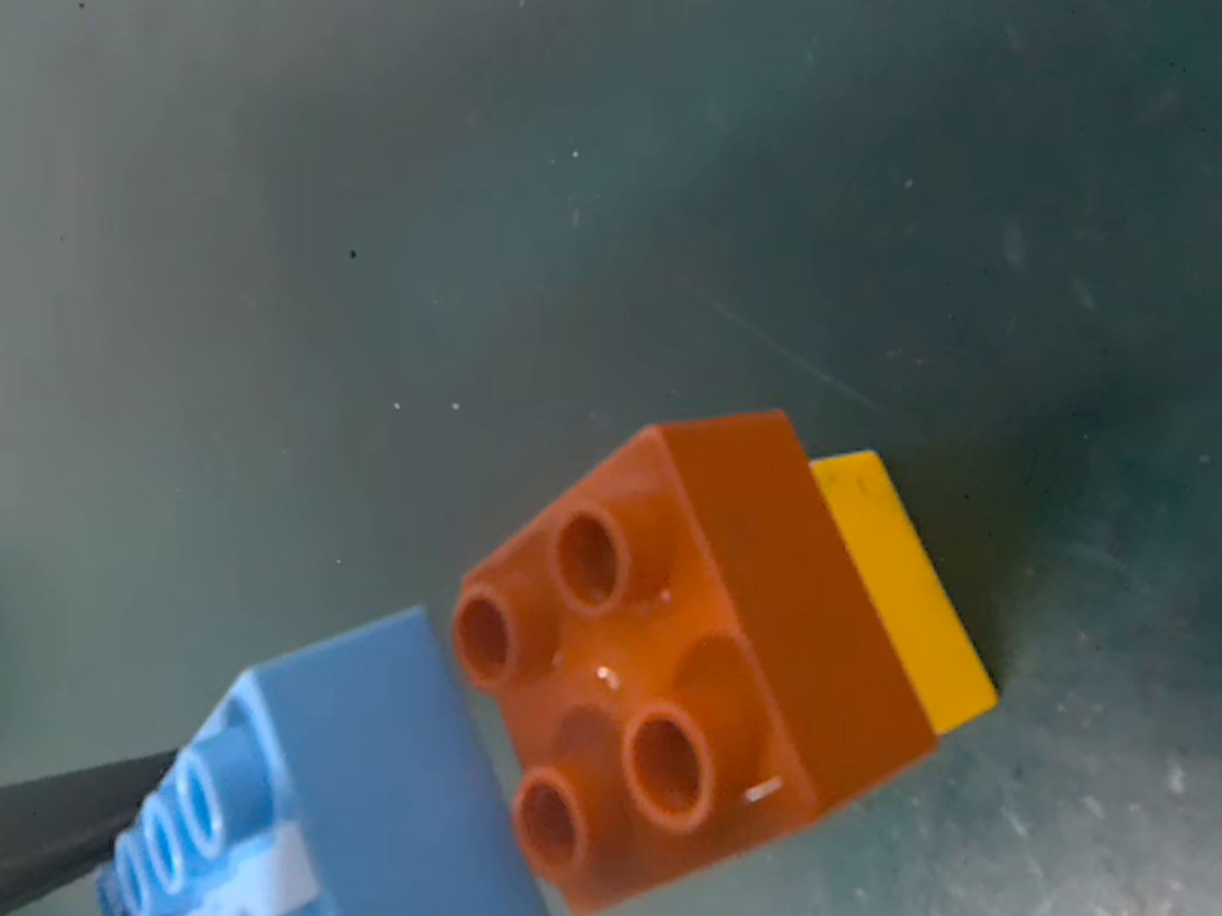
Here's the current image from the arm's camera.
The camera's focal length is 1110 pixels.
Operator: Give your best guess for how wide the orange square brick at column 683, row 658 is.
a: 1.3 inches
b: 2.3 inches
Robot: a
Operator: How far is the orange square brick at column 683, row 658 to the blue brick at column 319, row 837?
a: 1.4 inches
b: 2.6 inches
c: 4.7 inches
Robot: a
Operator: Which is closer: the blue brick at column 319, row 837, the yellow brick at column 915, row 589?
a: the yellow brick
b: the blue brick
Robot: b
